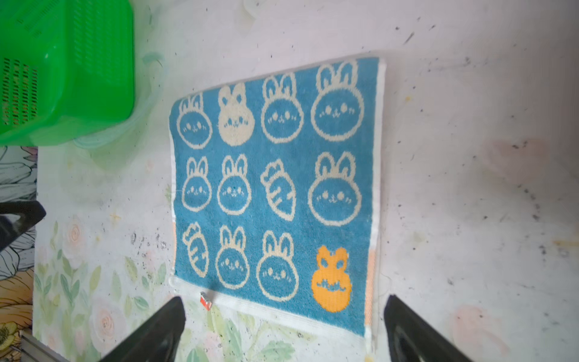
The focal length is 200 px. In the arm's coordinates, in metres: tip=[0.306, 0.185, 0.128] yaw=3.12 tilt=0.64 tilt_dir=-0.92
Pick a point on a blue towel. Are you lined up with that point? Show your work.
Blue towel: at (276, 152)
Going straight down, the gripper lands at: (330, 248)
Offset right in the picture ≈ -0.059 m
Offset up in the picture ≈ 0.092 m
Picture right, in the arm's axes = (cos(yaw), sin(yaw)) = (cos(3.12), sin(3.12)) = (-1.000, 0.022)
Picture up, in the arm's axes = (-sin(yaw), cos(yaw)) = (-0.022, -1.000)
Move = offset right * picture right + offset up * picture up = -0.059 * (-1.000, 0.022) + 0.092 * (-0.022, -1.000) = (0.057, -0.093) m
Target = tip + move = (0.306, 0.185) + (0.057, -0.093) = (0.363, 0.092) m
Distance to move = sqrt(0.057^2 + (-0.093)^2) = 0.109 m
Lined up (within 0.02 m)? 0.109 >= 0.02, so no
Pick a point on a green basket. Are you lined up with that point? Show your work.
Green basket: at (67, 48)
Going straight down, the gripper lands at: (330, 248)
Offset right in the picture ≈ -0.275 m
Offset up in the picture ≈ 0.205 m
Picture right, in the arm's axes = (cos(yaw), sin(yaw)) = (cos(3.12), sin(3.12)) = (-1.000, 0.022)
Picture up, in the arm's axes = (-sin(yaw), cos(yaw)) = (-0.022, -1.000)
Move = offset right * picture right + offset up * picture up = -0.275 * (-1.000, 0.022) + 0.205 * (-0.022, -1.000) = (0.270, -0.211) m
Target = tip + move = (0.306, 0.185) + (0.270, -0.211) = (0.576, -0.026) m
Distance to move = sqrt(0.270^2 + (-0.211)^2) = 0.343 m
Lined up (within 0.02 m)? 0.343 >= 0.02, so no
